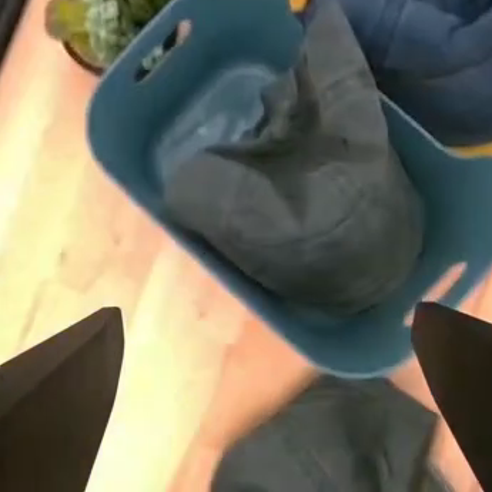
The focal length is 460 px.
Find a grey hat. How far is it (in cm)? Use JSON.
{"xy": [297, 198], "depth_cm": 31.5}
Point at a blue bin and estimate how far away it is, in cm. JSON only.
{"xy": [167, 113], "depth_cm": 41.8}
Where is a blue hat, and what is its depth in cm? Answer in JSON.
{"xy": [465, 37], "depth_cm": 31.4}
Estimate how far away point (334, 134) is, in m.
0.307
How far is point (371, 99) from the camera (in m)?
0.295
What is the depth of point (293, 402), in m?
0.393
